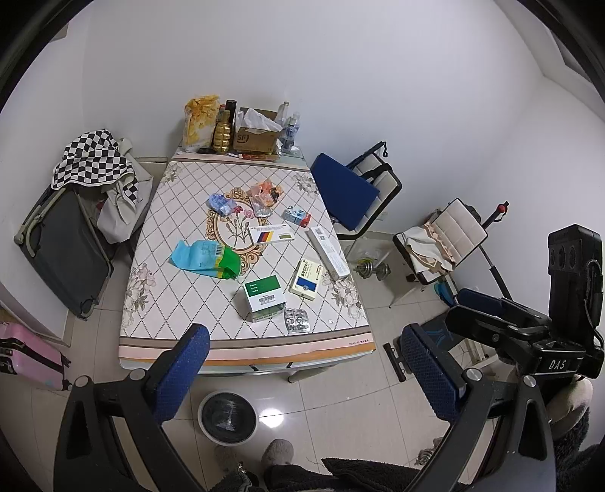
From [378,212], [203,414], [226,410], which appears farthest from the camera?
[378,212]

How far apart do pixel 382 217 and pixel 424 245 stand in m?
0.55

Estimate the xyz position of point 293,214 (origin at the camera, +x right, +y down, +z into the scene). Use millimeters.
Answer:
(-39, -152, 814)

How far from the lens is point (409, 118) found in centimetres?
116.3

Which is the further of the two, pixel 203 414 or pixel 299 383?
pixel 299 383

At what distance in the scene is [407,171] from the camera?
154.2 centimetres

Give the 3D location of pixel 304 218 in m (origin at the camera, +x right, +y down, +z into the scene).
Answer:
(-0.002, -0.135, 0.816)

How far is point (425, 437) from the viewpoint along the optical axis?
1.06m

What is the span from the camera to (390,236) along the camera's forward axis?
218.2 centimetres

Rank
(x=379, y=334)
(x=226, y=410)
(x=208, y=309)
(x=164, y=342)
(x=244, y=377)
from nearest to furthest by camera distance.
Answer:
(x=164, y=342) < (x=208, y=309) < (x=226, y=410) < (x=244, y=377) < (x=379, y=334)

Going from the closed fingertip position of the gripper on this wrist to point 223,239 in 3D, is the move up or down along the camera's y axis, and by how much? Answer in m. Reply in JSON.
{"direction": "up", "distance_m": 0.090}

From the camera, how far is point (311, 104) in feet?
3.41

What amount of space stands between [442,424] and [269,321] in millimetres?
1630

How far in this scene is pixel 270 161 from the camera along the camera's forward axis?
3.469ft

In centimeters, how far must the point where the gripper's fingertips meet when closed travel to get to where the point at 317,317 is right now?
50.6

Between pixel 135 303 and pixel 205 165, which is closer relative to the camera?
pixel 135 303

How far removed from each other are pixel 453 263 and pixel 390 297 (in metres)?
0.58

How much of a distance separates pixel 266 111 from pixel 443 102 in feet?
3.69

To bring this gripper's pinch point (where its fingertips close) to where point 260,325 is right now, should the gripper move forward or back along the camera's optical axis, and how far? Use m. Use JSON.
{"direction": "forward", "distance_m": 0.423}

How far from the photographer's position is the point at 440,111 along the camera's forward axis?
1.11 m

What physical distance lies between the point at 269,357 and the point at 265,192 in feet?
1.87

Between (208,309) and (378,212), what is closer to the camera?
(208,309)

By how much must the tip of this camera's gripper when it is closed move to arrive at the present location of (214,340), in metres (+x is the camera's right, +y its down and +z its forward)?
(-0.210, 0.158, 0.360)

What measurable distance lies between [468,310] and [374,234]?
2080 millimetres

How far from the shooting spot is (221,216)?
0.74 meters

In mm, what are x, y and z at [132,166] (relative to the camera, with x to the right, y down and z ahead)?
(-947, -499, 951)

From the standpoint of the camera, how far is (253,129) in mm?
880
